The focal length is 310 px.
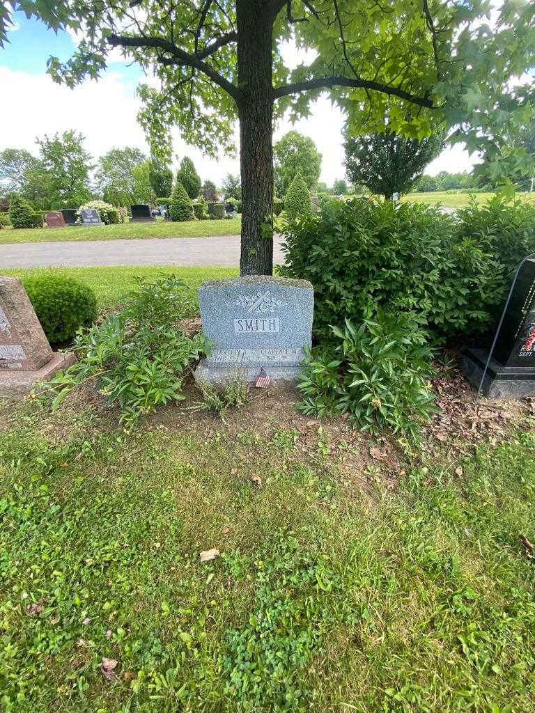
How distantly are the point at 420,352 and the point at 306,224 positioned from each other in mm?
1734

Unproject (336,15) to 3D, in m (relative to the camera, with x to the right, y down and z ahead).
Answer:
(0.63, -3.08, 2.84)

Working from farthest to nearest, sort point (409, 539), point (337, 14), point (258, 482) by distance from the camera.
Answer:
point (337, 14) → point (258, 482) → point (409, 539)

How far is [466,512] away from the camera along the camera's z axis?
210 cm

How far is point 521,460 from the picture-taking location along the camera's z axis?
2480 millimetres

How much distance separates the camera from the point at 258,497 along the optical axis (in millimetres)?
2172

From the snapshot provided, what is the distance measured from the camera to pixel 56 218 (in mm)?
24781

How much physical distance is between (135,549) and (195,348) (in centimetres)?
170

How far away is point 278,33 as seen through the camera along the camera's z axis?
3717mm

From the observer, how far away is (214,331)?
126 inches

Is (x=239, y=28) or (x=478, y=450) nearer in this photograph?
(x=478, y=450)

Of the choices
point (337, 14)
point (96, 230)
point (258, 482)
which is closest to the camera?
point (258, 482)

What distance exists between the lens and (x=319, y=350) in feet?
10.7

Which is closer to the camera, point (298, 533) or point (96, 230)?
point (298, 533)

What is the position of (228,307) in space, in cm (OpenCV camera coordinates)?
(-39, -48, 309)

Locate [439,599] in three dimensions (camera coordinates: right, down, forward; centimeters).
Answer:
(90, 127, 163)

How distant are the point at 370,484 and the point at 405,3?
4214 mm

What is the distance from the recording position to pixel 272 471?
2.37 metres

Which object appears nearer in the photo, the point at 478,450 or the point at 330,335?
the point at 478,450

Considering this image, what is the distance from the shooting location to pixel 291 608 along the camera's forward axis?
1.59 metres

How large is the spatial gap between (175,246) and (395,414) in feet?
42.4

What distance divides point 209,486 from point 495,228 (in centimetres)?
371

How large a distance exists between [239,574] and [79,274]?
8827 millimetres
